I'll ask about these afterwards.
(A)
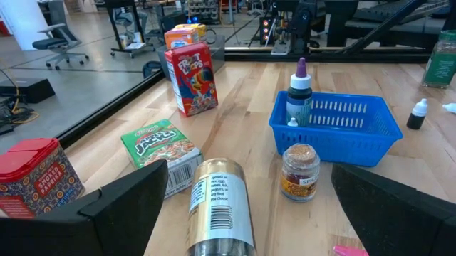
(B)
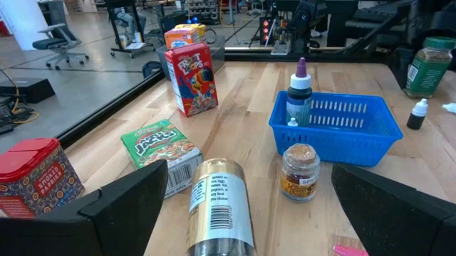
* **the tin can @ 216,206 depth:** 22.1 cm.
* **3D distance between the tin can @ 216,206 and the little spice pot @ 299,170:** 11.4 cm.
